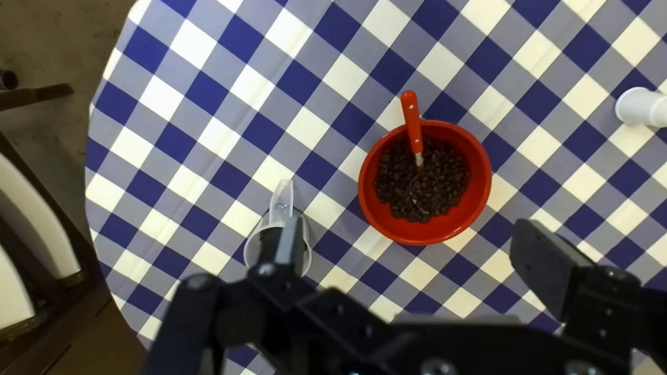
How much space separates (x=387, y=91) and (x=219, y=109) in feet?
0.707

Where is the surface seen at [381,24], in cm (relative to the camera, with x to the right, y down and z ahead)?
(5.7, -19.6, 45.6)

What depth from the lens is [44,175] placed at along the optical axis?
4.277 feet

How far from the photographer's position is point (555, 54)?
0.468 m

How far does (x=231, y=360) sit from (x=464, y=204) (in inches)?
17.58

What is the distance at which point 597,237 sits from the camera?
546mm

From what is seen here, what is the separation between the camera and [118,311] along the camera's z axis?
3.832ft

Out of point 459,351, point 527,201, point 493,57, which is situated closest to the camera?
point 459,351

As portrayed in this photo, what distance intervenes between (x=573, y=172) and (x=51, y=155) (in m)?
1.479

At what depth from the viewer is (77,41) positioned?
1.149 meters

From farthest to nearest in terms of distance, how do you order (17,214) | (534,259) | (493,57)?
(17,214) → (493,57) → (534,259)

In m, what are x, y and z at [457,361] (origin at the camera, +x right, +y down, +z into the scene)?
(0.025, 0.035, 0.078)

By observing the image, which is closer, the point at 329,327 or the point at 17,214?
the point at 329,327

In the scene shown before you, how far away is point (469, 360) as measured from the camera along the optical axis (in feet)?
0.272

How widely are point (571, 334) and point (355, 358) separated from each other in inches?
1.89

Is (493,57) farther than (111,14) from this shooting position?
No

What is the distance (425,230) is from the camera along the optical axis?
503mm

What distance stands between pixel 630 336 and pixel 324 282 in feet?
1.654

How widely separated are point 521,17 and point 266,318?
0.484m

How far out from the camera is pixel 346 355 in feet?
0.269

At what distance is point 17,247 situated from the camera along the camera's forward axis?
880 mm

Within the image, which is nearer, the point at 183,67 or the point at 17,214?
the point at 183,67

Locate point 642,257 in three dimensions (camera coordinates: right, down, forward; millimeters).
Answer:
(450, 101, 556)
